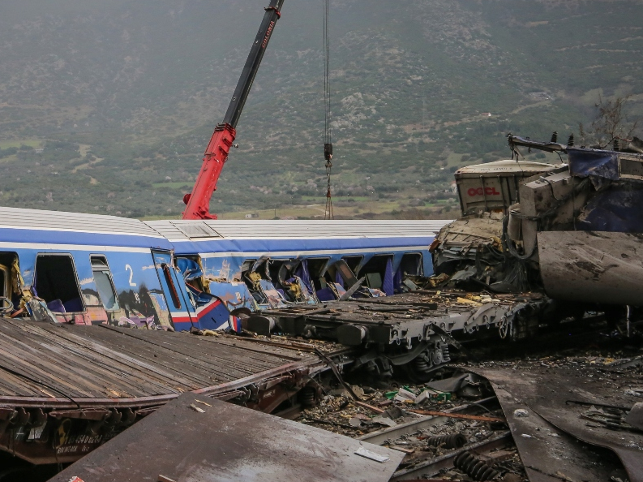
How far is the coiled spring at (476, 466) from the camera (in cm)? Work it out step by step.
Edges: (457, 454), (491, 479)
True span ~ 38.7 cm
Span in pixels = sqrt((491 - 457)**2 + (479 - 454)**2) = 42 px
Focal length ~ 750 px
Distance from the camera = focal length * true span / span in pixels = 750 * 38.7 / 42 = 691.1 cm
